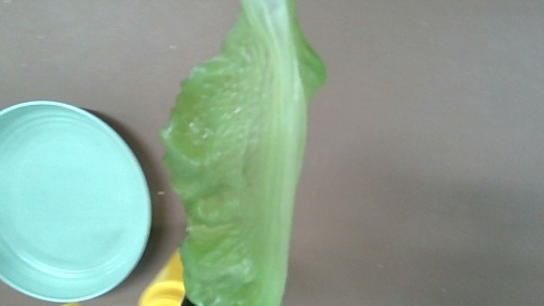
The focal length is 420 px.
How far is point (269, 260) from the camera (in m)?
0.12
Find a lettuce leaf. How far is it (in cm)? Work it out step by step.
Location: (235, 134)
Edge pixels: (168, 168), (295, 189)
Span in pixels = √((295 − 168)² + (189 − 168)²) = 129 px
True span ≈ 3.8 cm
Depth = focal length × true span ÷ span in pixels = 420 × 3.8 ÷ 129 = 12.4 cm
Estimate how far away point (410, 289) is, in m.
0.39
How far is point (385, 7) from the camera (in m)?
0.35
